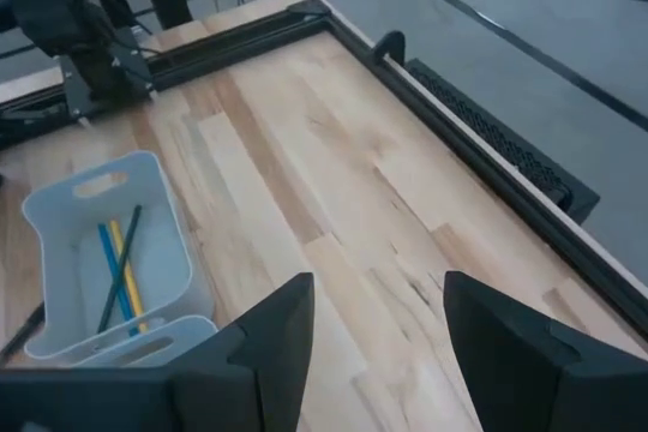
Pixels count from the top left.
Query: In gripper terms, how much left/right and up/down until the tool tip points at the yellow pencil (cm)? Just the number. Count right and down as positive.
Result: (-23, 16)
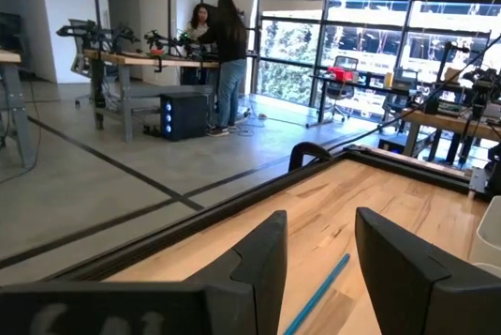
Query: In gripper terms, how much left/right and up/down until the tool tip points at the blue pencil (cm)? Just the number. Count right and down as positive.
Result: (2, 19)
